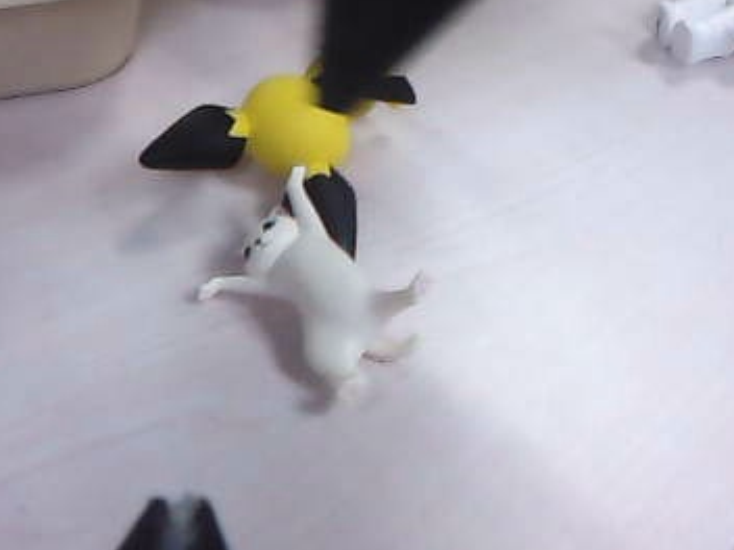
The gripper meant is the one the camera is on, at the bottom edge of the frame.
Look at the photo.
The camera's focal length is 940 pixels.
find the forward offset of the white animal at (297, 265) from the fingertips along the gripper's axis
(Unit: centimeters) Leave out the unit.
12.7
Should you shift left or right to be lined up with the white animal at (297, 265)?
right
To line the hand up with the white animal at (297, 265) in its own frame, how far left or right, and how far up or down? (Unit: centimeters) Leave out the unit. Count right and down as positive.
(1.3, 5.9)
